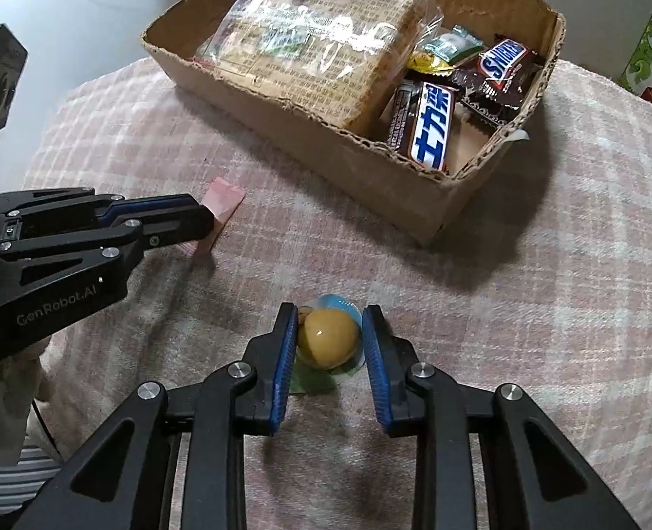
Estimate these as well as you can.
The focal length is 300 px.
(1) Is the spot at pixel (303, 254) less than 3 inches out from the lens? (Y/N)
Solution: N
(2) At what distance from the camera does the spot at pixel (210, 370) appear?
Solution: Maybe 5.5 inches.
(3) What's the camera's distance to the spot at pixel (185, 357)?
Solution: I'd estimate 5.6 inches.
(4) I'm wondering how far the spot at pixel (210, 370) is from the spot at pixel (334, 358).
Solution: 2.7 inches
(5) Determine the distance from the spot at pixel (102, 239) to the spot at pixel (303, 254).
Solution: 3.7 inches or so.
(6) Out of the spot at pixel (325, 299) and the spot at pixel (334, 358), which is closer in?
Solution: The spot at pixel (334, 358), it seems.
